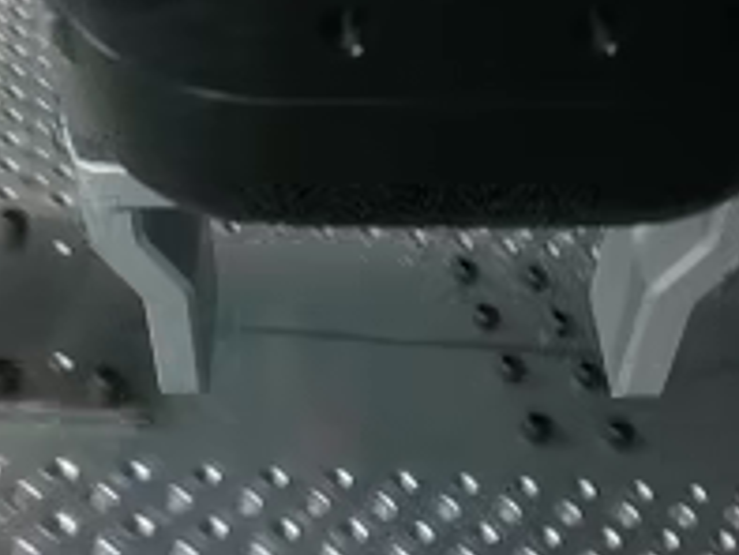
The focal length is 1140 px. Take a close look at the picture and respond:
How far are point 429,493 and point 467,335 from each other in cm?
8.6

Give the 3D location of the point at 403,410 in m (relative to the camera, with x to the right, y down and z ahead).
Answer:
(0.011, 0.043, 0.365)

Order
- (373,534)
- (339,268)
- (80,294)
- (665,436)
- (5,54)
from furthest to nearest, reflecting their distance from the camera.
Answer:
(5,54)
(339,268)
(665,436)
(80,294)
(373,534)

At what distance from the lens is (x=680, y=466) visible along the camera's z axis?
1.243 ft

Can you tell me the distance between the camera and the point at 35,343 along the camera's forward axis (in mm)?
339

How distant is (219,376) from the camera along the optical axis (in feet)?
1.167

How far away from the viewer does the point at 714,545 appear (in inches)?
13.77

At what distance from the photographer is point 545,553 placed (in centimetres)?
32.9

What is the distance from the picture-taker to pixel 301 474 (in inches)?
12.96

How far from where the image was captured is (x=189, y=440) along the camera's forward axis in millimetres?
329

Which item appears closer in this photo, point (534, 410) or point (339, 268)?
point (534, 410)

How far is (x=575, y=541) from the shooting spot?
1.103ft

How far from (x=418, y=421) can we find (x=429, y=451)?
0.043 feet

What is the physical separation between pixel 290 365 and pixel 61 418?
80mm

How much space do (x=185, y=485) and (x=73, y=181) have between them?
0.160m

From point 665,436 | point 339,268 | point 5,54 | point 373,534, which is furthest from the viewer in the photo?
point 5,54

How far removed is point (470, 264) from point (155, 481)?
0.593 ft

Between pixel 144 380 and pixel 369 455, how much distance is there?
7.2 cm

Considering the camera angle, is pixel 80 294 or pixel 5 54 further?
pixel 5 54

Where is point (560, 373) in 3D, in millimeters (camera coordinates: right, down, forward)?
(68, 34, 404)

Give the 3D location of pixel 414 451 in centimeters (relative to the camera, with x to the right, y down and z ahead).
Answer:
(1.4, 5.4, 35.0)

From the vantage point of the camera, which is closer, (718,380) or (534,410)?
(534,410)

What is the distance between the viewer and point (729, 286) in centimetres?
49.0
